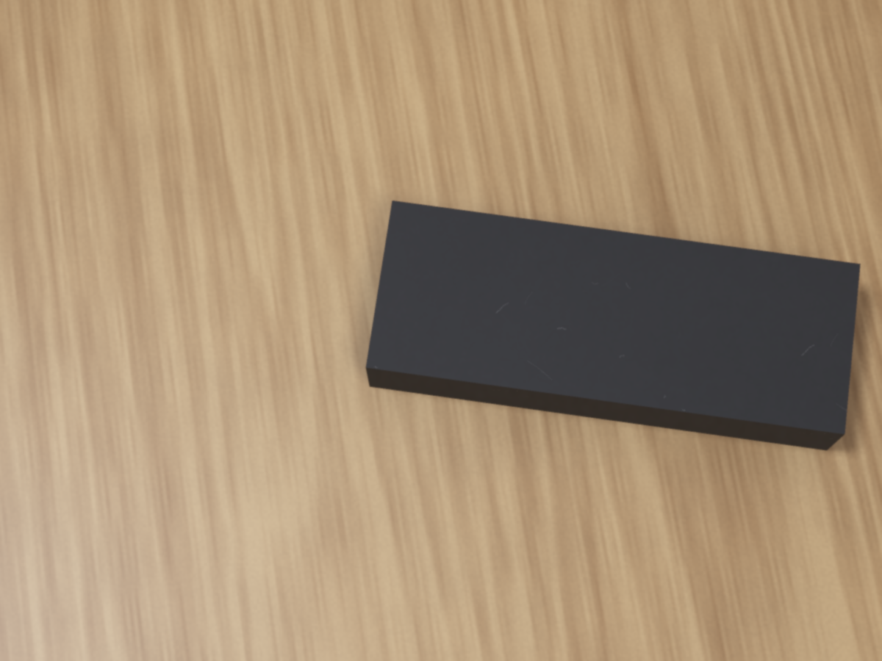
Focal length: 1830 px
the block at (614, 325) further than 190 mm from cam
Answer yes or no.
Yes.
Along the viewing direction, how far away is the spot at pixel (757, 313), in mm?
Somewhere near 357 mm.
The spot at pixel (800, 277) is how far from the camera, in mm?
It's 359 mm away.
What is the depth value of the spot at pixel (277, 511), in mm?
366 mm from the camera.
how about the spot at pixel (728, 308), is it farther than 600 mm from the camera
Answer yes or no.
No.
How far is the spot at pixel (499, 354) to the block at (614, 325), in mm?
About 23 mm apart.
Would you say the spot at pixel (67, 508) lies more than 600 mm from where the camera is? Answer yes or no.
No.
